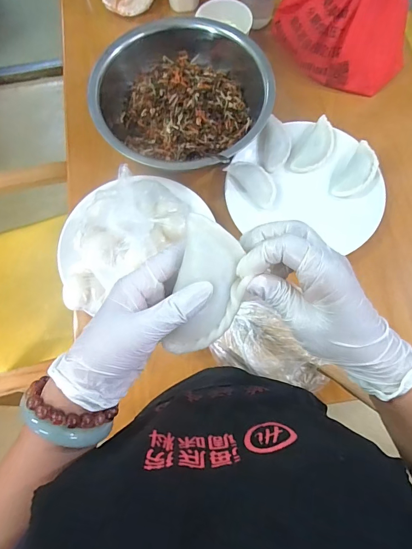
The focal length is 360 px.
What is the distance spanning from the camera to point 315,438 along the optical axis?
0.258 meters

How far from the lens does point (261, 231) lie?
0.293m

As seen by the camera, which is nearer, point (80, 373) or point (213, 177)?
point (80, 373)

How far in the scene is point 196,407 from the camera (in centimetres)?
34.9

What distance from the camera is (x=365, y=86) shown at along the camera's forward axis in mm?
766

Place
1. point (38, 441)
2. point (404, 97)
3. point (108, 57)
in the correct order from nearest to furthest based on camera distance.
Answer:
point (38, 441), point (108, 57), point (404, 97)

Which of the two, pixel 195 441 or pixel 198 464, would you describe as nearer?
pixel 198 464

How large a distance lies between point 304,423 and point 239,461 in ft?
0.194

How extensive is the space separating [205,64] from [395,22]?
375mm

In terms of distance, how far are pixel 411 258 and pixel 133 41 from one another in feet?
2.132

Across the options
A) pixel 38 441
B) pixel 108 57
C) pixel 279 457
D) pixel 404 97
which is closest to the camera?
pixel 279 457

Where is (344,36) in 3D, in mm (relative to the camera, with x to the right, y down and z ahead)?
(273, -469, 719)

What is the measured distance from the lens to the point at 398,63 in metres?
0.773

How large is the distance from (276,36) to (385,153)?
359 mm

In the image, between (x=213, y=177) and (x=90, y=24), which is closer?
(x=213, y=177)

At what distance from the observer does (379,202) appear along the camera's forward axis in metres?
0.668

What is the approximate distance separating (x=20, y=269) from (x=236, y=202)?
0.680m

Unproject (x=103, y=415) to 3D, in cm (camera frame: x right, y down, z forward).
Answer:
(-8.1, 11.1, 28.8)

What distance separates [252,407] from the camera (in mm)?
330

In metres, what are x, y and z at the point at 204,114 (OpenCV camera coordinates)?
(-0.003, -0.304, 0.693)

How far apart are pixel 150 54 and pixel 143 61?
0.067 ft

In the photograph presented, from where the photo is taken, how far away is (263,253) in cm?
26.7

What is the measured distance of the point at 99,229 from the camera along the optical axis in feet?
1.943
